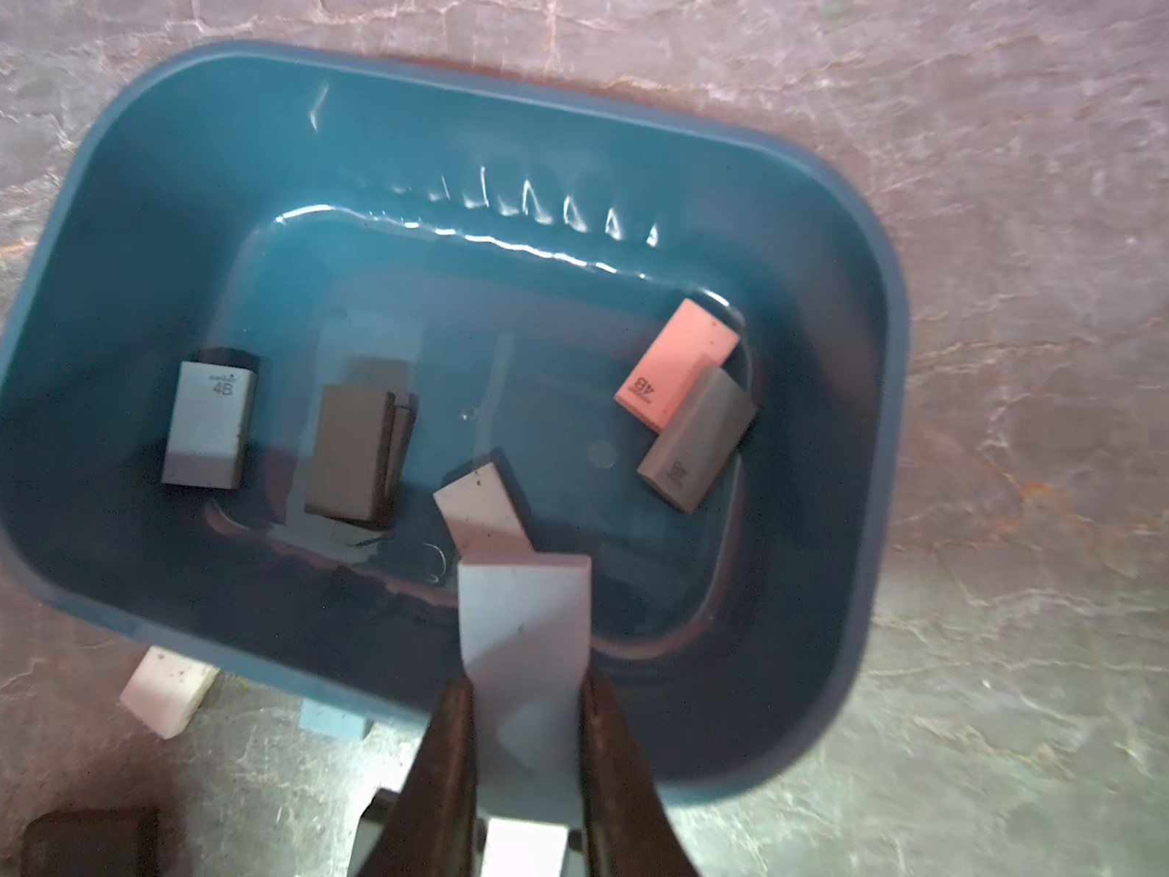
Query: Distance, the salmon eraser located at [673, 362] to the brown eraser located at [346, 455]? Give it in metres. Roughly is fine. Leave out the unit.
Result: 0.12
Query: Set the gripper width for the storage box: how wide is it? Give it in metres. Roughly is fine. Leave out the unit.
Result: 0.17
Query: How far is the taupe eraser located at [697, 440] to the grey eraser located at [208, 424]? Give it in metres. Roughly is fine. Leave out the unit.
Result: 0.18
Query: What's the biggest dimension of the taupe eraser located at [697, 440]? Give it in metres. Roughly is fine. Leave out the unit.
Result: 0.05
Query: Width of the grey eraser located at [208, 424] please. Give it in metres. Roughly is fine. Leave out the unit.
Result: 0.03
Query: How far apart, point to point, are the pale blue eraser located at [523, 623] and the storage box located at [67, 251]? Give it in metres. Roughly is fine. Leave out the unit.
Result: 0.17
